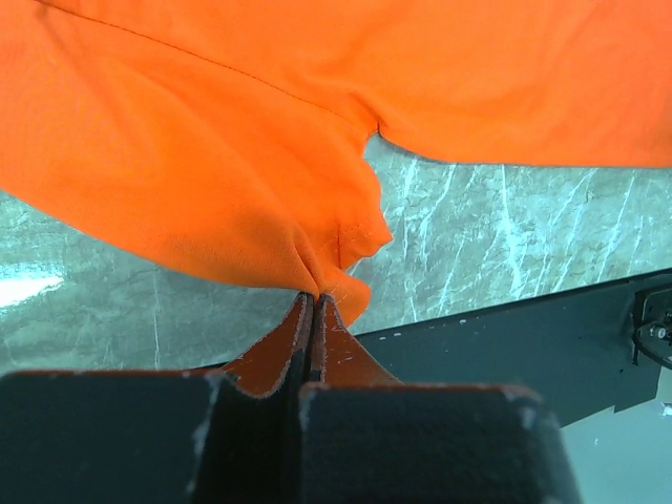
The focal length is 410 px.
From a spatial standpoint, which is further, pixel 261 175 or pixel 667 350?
pixel 667 350

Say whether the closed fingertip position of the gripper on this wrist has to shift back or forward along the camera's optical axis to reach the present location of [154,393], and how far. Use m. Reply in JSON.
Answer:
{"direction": "back", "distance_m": 0.116}

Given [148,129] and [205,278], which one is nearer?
[148,129]

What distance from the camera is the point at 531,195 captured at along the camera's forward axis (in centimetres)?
29.0

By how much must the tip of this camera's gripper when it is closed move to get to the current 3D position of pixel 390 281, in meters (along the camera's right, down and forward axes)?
(0.040, -0.001, 0.102)

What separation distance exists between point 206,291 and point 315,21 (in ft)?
0.480

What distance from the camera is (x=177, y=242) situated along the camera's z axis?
0.184 m

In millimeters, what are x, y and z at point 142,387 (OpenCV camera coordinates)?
(-16, 11, 33)

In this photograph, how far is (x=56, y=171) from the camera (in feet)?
0.539

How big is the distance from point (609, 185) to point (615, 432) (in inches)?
9.23

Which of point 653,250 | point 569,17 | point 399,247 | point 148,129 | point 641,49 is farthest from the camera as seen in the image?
point 653,250

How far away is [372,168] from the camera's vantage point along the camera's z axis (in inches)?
9.20

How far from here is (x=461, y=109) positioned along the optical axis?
0.818ft

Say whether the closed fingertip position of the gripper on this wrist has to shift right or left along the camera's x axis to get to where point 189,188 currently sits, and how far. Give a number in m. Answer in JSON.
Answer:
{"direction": "left", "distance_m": 0.058}

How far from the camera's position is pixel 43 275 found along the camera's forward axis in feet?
0.575

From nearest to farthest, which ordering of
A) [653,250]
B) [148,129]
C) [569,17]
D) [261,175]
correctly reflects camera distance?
[148,129], [261,175], [569,17], [653,250]

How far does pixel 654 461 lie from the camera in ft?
1.392

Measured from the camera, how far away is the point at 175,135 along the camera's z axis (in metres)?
0.177

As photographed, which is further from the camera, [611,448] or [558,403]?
[611,448]

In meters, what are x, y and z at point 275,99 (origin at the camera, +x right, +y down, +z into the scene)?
(-0.028, -0.075, 0.199)

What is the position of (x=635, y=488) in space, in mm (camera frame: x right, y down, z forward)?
(307, 239, 416)

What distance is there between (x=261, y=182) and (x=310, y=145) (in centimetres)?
3.4

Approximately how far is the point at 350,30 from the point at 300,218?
0.102 m

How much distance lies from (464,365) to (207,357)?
17.6 cm

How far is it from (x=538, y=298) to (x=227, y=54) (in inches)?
10.69

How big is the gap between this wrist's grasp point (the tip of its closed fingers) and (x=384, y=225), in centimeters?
8.5

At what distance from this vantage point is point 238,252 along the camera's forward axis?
7.45 inches
